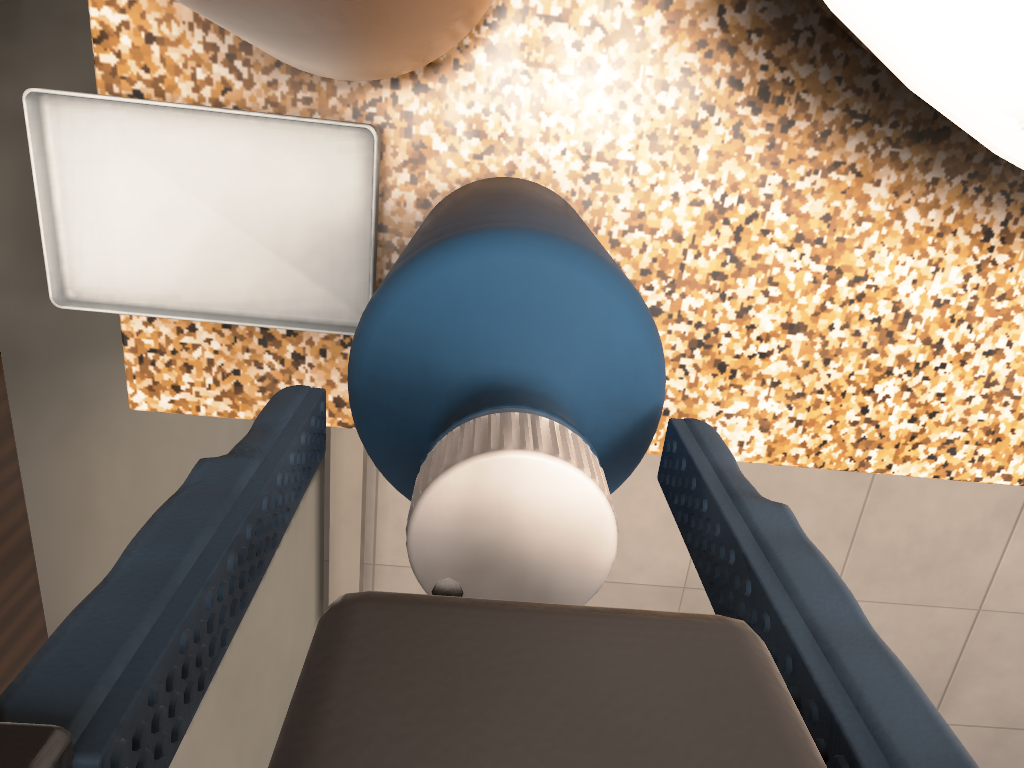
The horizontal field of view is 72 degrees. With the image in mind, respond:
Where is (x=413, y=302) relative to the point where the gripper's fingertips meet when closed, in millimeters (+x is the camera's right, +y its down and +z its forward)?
(-19, -31, -6)

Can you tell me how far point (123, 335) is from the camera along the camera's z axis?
330mm

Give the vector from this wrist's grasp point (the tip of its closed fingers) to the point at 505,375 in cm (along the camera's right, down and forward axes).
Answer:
(0.2, -1.4, -2.1)

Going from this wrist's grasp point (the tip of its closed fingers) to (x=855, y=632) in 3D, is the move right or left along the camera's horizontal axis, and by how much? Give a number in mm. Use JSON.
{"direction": "right", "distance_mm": 52}

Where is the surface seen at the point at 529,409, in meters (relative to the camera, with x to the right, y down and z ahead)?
(0.003, 0.005, 0.128)

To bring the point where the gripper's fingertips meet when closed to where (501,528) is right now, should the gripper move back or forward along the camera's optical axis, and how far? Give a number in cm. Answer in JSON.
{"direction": "back", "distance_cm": 5.2}

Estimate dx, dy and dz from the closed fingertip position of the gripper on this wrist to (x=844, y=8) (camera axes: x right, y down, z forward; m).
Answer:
(0.099, -0.120, 0.033)

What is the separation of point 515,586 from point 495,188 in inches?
6.80

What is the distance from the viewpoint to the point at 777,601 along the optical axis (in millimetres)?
105

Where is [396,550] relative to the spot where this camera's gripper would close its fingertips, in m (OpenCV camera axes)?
(-0.228, 0.322, 1.239)

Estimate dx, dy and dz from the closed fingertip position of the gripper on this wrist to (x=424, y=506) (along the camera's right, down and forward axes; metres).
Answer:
(-0.011, 0.008, -0.054)

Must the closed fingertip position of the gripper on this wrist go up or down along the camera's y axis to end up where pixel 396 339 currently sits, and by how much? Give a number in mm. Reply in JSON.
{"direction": "up", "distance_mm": 22}

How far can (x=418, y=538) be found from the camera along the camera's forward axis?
0.382ft

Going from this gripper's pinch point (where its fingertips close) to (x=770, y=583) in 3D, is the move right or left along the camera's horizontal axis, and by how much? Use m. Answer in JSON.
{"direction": "right", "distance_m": 0.044}

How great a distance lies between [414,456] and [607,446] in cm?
4.5

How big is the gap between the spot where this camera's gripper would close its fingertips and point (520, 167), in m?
0.174

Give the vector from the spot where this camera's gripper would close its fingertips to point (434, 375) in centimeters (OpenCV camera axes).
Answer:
(-1.3, -1.4, -1.5)

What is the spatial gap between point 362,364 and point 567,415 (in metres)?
0.055

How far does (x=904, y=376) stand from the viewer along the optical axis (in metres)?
0.345

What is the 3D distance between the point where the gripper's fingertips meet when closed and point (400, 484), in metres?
0.030
